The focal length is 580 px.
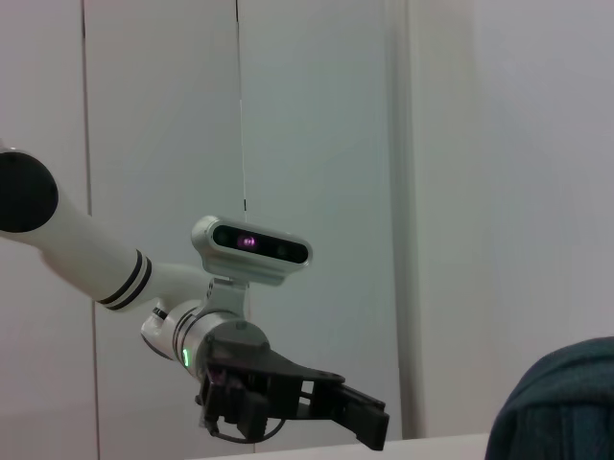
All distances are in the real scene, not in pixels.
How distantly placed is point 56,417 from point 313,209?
0.89 m

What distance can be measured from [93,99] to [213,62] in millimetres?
326

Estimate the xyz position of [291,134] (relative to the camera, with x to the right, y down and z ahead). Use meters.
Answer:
(-0.059, -0.259, 1.552)

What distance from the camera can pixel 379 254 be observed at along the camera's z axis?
1.57 metres

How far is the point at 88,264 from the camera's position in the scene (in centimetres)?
53.6

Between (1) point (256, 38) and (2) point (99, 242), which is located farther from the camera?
(1) point (256, 38)

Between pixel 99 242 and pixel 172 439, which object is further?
pixel 172 439

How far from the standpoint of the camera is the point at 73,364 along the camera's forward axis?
5.177ft

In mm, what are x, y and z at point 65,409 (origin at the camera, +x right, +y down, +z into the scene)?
(-666, 481, 1579)

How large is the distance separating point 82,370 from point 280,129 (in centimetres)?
84.1

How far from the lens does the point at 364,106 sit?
5.040 feet

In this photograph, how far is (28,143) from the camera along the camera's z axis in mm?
1487

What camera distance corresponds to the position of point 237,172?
1598 millimetres

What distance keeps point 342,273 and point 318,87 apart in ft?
1.64

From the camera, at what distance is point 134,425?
5.318 ft

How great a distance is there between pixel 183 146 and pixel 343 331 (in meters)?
0.66

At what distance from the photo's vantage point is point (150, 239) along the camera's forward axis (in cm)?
157.1

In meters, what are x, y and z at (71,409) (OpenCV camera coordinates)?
(-0.652, 0.482, 1.582)

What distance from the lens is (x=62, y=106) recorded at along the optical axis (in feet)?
4.94

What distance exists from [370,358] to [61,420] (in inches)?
33.38
